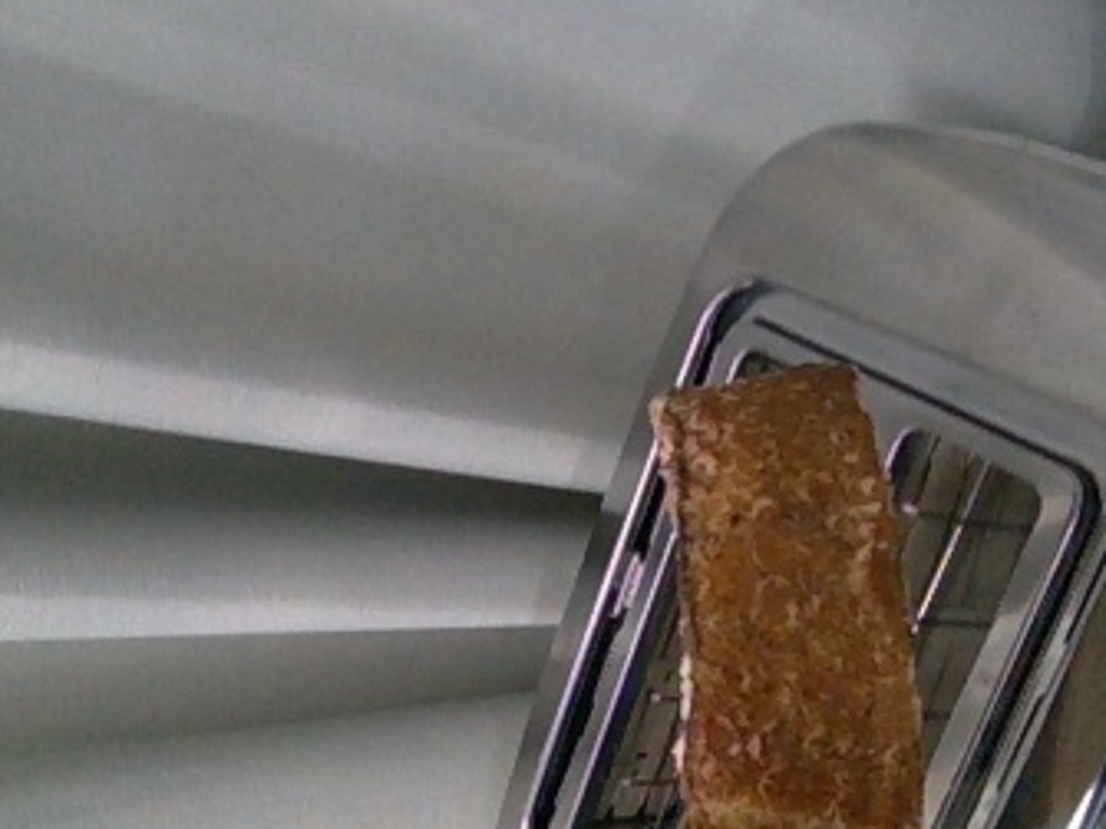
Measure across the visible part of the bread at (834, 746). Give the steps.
True span ≈ 1.4 cm
Endpoints: (683, 752), (920, 744)
Apparent span = √((920 − 683)² + (752 − 744)²) = 237 px
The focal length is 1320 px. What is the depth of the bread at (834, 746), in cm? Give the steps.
Depth = focal length × true span / apparent span = 1320 × 1.4 / 237 = 7.8 cm
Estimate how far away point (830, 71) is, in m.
0.399
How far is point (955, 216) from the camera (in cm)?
26.7
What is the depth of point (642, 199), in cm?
41.9
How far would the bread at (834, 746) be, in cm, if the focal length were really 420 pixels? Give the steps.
Depth = focal length × true span / apparent span = 420 × 1.4 / 237 = 2.5 cm
